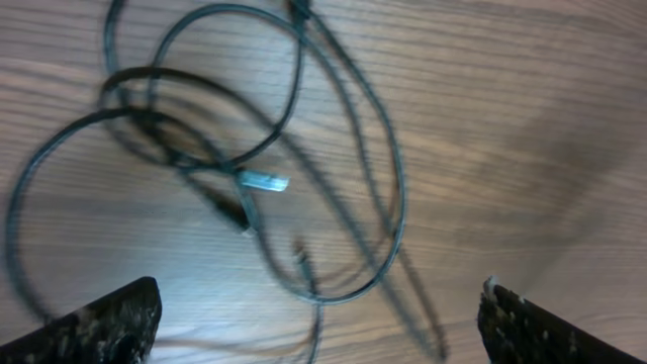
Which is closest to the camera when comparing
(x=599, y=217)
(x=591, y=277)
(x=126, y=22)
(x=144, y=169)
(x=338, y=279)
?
(x=126, y=22)

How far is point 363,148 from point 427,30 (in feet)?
0.30

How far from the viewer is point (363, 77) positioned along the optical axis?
0.736ft

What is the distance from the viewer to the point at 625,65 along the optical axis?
291 millimetres

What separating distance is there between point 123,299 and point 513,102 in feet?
0.95

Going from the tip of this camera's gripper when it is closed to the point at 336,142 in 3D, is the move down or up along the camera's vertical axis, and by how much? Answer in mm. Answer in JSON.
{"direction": "up", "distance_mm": 62}

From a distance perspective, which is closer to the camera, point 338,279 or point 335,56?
point 335,56

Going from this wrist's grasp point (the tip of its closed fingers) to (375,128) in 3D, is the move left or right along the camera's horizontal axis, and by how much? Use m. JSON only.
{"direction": "right", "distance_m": 0.038}

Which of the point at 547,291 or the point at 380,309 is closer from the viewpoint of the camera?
the point at 380,309

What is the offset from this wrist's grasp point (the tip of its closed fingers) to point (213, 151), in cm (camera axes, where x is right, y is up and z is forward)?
(-6.9, 5.4, 11.3)

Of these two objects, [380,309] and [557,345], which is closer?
[557,345]

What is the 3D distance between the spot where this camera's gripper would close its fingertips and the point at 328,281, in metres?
0.17

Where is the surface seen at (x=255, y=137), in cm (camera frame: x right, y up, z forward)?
(-4.5, 3.0, 21.3)

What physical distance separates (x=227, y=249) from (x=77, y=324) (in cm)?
16.4

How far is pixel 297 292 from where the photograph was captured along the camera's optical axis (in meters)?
0.25

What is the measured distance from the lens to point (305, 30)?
0.675 feet

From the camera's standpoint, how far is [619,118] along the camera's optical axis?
306mm

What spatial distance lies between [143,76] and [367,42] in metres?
0.14

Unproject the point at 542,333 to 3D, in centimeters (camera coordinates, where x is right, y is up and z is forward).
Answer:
(4.7, -3.2, 7.0)

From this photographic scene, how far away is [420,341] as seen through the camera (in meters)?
0.31

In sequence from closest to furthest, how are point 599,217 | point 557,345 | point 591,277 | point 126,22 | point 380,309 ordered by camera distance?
point 557,345
point 126,22
point 380,309
point 599,217
point 591,277

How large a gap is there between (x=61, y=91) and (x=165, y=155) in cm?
6.1

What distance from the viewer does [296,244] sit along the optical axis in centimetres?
24.3

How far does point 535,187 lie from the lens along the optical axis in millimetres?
297

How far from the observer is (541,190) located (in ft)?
0.99

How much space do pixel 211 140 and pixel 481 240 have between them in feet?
0.80

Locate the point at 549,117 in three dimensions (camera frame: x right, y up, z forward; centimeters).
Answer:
(19.4, 5.6, 28.1)
